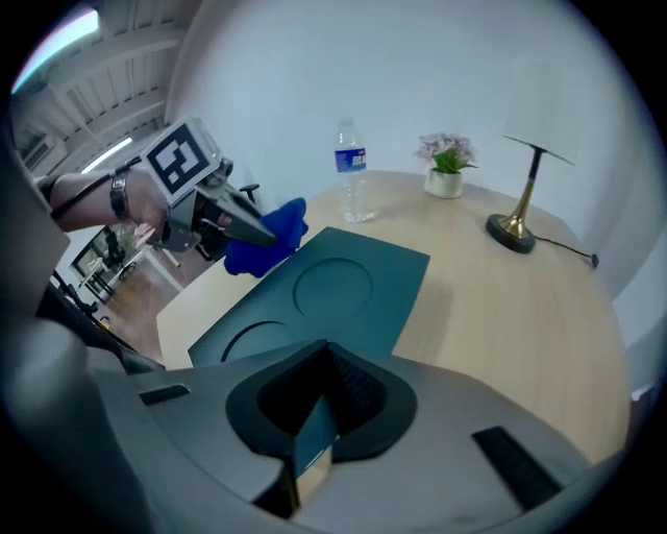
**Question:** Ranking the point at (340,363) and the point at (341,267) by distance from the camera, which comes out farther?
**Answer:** the point at (341,267)

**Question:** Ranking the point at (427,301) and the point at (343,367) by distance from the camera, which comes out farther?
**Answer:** the point at (427,301)

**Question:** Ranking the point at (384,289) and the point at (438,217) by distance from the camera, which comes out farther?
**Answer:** the point at (438,217)

